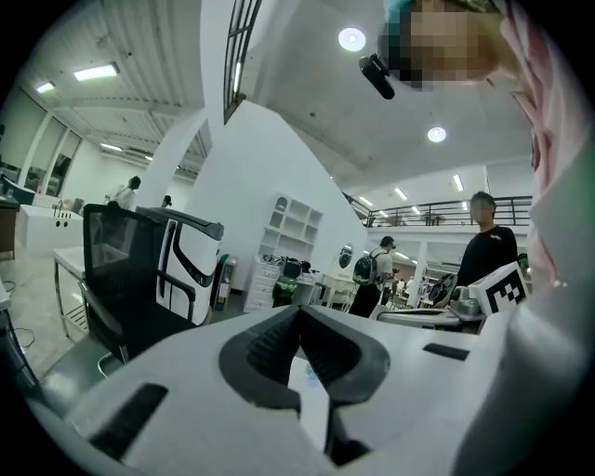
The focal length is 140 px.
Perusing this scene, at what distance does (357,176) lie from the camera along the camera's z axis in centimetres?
680.3

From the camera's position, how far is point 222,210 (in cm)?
205.9

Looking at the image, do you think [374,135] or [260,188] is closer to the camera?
[260,188]

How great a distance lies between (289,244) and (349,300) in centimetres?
187.1

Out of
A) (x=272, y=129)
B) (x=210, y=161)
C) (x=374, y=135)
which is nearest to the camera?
(x=210, y=161)

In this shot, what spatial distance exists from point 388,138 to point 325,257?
506.3cm

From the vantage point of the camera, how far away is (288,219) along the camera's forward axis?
2.38 metres

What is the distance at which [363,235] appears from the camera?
3.42m

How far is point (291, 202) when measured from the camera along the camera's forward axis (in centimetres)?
236.3

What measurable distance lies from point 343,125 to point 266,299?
235.86 inches

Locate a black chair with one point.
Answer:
(140, 280)

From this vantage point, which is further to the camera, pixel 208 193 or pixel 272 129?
pixel 272 129

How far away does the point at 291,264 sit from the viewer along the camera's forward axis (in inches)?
76.01

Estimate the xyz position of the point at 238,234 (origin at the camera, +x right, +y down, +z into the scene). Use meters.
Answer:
(-0.947, -0.029, 2.166)

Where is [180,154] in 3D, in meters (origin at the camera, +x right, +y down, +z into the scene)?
(-1.282, -0.903, 1.152)

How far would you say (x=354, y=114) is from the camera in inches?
144.81

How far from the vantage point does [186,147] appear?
118.7cm

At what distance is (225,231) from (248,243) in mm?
420
